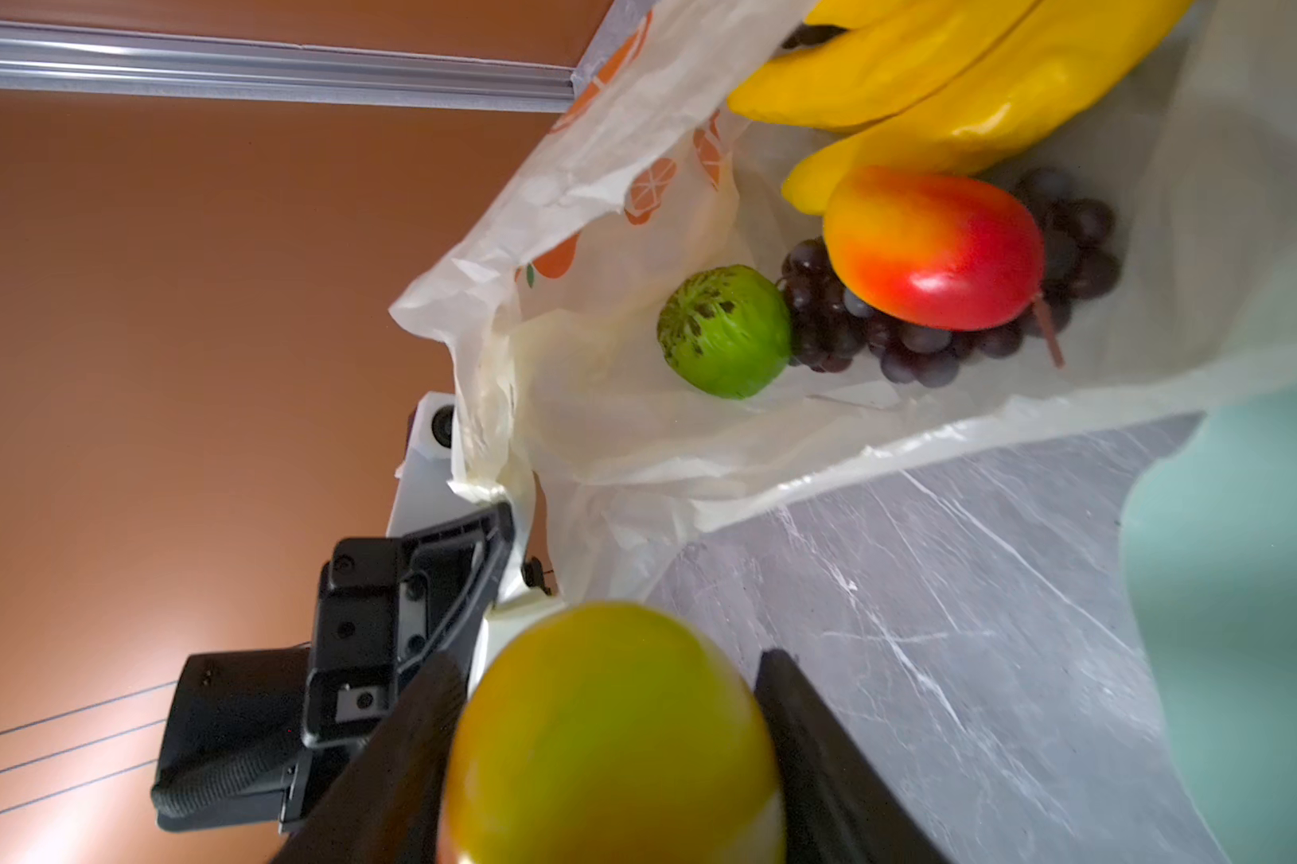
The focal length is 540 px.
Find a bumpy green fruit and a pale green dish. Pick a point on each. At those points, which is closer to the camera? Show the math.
Bumpy green fruit: at (724, 321), depth ~ 27.0 cm
Pale green dish: at (1233, 580), depth ~ 15.0 cm
Depths: 15.0 < 27.0
Closer: pale green dish
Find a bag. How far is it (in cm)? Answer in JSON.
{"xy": [629, 162], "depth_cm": 13.9}
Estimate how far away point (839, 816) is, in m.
0.065
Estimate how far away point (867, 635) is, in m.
0.342
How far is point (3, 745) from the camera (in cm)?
52.8
